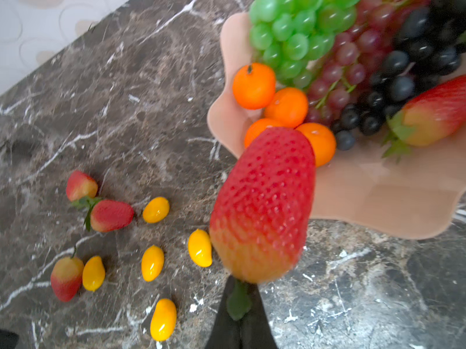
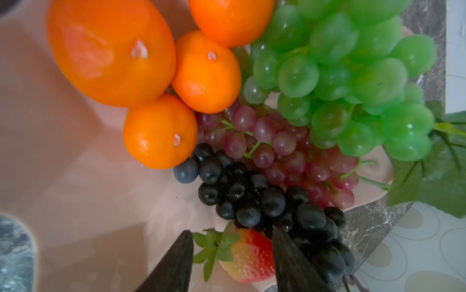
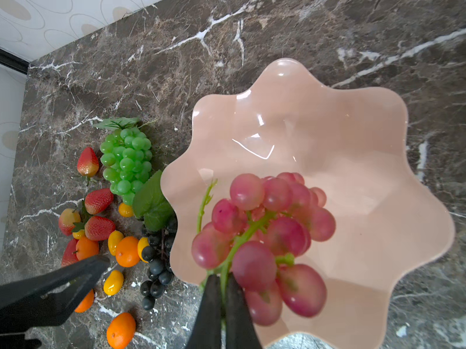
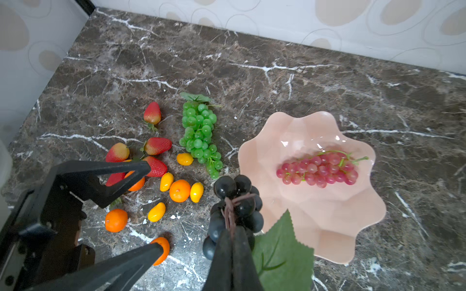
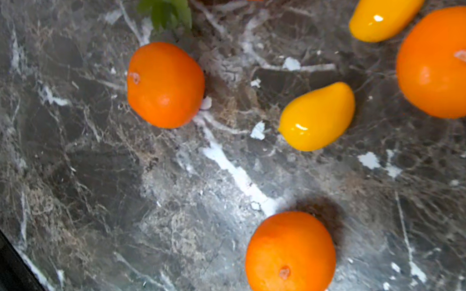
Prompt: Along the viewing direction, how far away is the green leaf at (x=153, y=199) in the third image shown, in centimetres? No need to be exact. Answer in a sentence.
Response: The depth is 23cm.

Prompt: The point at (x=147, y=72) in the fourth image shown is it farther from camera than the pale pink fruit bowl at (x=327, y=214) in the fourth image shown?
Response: Yes.

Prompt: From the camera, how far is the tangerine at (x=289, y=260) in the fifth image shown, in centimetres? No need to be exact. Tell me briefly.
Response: 14cm or so.

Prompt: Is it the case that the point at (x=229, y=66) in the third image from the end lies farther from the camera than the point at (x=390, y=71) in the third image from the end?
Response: Yes.

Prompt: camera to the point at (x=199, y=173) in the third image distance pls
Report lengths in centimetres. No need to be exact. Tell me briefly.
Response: Roughly 25cm from the viewpoint.

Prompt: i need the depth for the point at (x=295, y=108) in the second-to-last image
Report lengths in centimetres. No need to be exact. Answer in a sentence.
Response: The depth is 39cm.

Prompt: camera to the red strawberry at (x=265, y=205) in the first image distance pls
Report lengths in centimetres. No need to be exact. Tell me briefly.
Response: Estimated at 7cm.

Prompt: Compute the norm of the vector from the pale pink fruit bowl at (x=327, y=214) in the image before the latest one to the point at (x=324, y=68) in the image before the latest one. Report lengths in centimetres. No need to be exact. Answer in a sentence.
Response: They're about 33cm apart.

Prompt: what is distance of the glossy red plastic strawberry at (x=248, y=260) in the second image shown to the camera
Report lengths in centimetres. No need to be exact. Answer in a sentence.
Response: It's 12cm away.

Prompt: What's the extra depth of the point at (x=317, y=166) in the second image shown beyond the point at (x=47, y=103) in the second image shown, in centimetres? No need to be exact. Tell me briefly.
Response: Looks like 6cm.

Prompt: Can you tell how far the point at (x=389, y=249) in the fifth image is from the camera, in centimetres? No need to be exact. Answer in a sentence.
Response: Its depth is about 14cm.

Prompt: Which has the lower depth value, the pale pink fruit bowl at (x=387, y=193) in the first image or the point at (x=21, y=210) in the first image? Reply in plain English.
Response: The pale pink fruit bowl at (x=387, y=193) in the first image.

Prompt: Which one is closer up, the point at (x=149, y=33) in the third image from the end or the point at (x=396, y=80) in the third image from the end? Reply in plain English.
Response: Going with the point at (x=396, y=80) in the third image from the end.

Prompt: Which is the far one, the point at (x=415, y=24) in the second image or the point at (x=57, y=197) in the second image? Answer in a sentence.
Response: The point at (x=415, y=24) in the second image is deeper.

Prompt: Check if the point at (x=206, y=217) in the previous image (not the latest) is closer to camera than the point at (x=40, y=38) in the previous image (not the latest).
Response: Yes.

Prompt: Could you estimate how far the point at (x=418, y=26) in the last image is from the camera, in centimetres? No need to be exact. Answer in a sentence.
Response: I'd say 11cm.

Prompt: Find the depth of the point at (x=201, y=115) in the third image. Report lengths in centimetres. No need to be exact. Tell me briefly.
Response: Roughly 23cm from the viewpoint.

